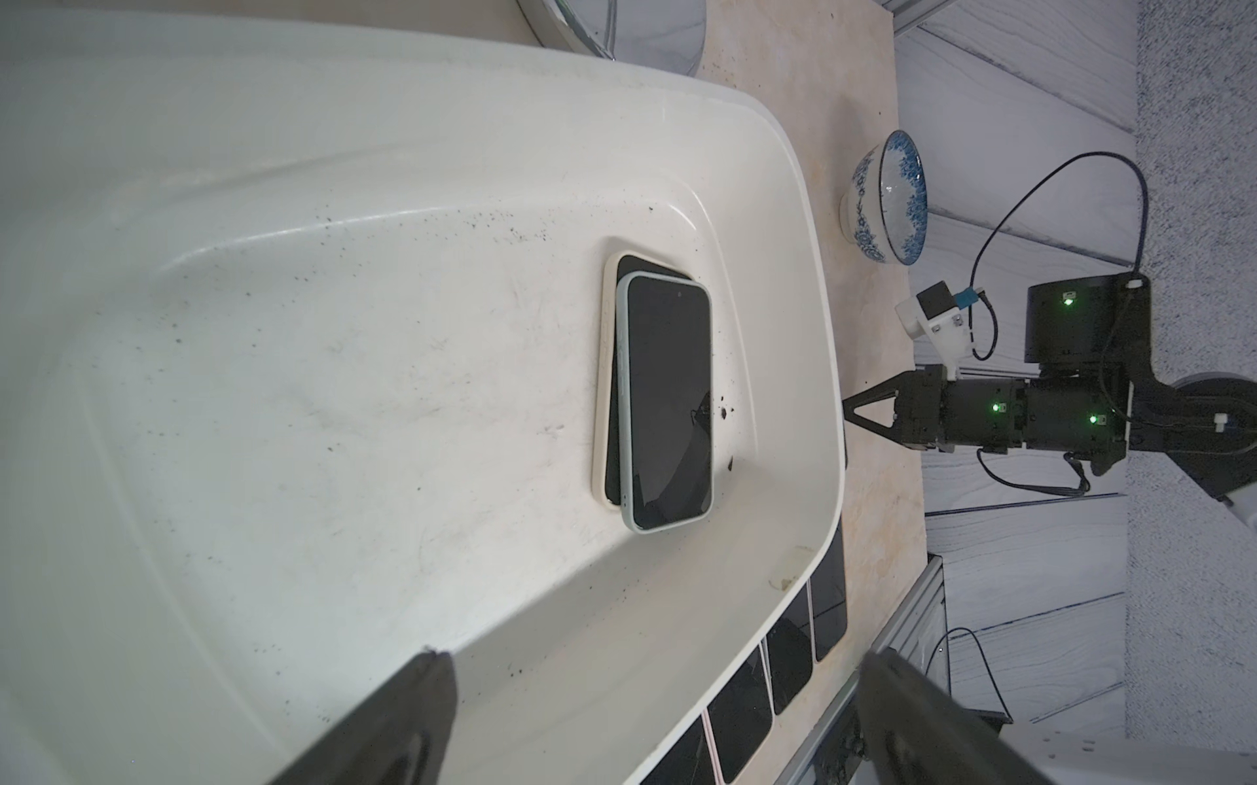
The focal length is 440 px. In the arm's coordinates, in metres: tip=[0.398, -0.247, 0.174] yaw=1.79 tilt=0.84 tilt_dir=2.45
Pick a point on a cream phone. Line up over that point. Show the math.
Cream phone: at (607, 381)
Where the gripper would land: (428, 526)
Error right in the image ≈ 0.096 m
Error up in the image ≈ 0.069 m
Image right, in the arm's axes = (cos(yaw), sin(yaw)) = (cos(1.79), sin(1.79)) = (-0.217, 0.976)
Image up, in the arm's axes = (-sin(yaw), cos(yaw)) = (-0.976, -0.217)
Move = error right × image right + error up × image up = 0.096 × (-0.217, 0.976) + 0.069 × (-0.976, -0.217) = (-0.088, 0.079) m
Goal = tip + move = (0.398, -0.247) + (-0.088, 0.079) = (0.310, -0.168) m
Length of the move = √((-0.088)² + 0.079²) = 0.118 m
Lined up already (within 0.02 m)? 0.118 ≥ 0.02, so no
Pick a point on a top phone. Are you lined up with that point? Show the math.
Top phone: at (665, 401)
Where the gripper would land: (428, 526)
Error right in the image ≈ 0.133 m
Error up in the image ≈ 0.058 m
Image right, in the arm's axes = (cos(yaw), sin(yaw)) = (cos(1.79), sin(1.79)) = (-0.217, 0.976)
Image up, in the arm's axes = (-sin(yaw), cos(yaw)) = (-0.976, -0.217)
Move = error right × image right + error up × image up = 0.133 × (-0.217, 0.976) + 0.058 × (-0.976, -0.217) = (-0.085, 0.117) m
Goal = tip + move = (0.398, -0.247) + (-0.085, 0.117) = (0.313, -0.130) m
Length of the move = √((-0.085)² + 0.117²) = 0.145 m
Lined up (within 0.02 m)? 0.145 ≥ 0.02, so no
